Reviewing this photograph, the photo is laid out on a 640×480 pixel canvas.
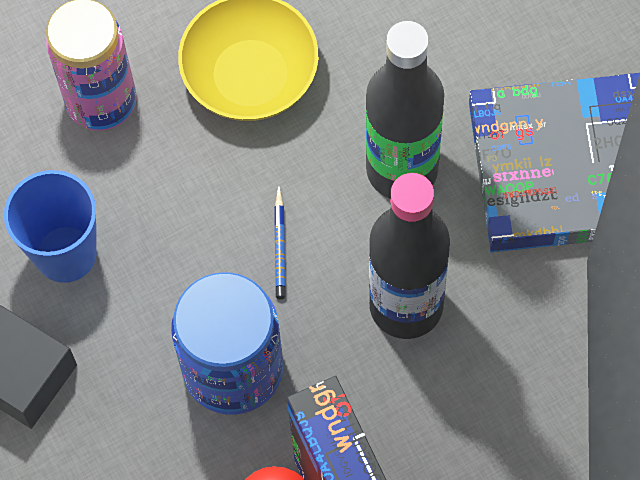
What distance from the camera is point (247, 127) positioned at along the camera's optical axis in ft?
5.573

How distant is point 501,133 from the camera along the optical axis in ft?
5.450

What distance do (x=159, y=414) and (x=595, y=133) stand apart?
42.1cm

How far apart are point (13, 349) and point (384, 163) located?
326 mm

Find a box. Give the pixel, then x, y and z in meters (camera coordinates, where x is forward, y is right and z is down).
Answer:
[30, 368], at (1.579, -0.225, 0.100)

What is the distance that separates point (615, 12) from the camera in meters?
1.731

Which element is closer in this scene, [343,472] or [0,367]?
[343,472]

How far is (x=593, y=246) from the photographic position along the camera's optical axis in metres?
1.499

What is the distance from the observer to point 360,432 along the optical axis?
4.666 feet

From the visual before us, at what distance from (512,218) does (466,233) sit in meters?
0.045

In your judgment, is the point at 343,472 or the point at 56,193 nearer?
the point at 343,472

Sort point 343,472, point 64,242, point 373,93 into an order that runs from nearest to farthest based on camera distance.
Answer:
point 343,472 < point 373,93 < point 64,242

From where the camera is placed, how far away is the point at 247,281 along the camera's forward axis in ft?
4.987

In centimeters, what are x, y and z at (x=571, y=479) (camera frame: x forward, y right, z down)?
(158.2, 19.6, 18.7)

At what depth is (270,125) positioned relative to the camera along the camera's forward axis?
169.9cm

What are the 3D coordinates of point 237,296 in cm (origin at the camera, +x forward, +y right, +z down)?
(151.6, -6.2, 4.2)

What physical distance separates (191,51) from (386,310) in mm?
293

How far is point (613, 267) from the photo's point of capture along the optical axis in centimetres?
136.1

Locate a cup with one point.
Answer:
(54, 224)
